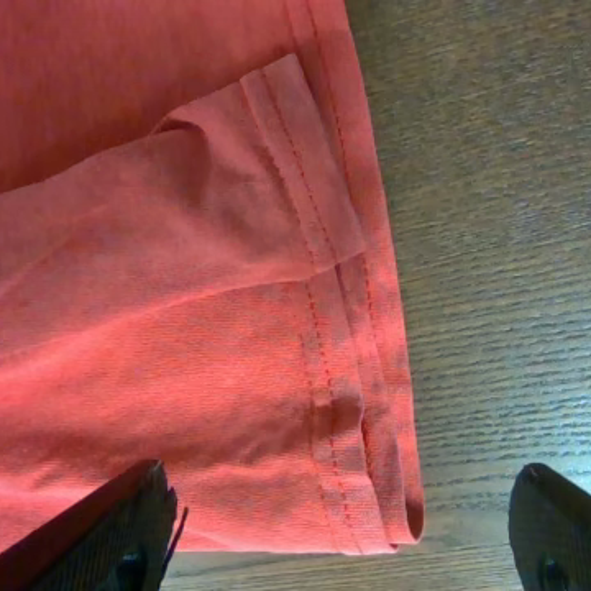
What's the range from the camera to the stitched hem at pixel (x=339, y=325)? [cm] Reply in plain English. I'd estimate 14.7 cm.
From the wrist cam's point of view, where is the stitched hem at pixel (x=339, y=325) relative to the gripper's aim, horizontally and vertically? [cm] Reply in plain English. Correction is 0.1 cm left and 0.2 cm up.
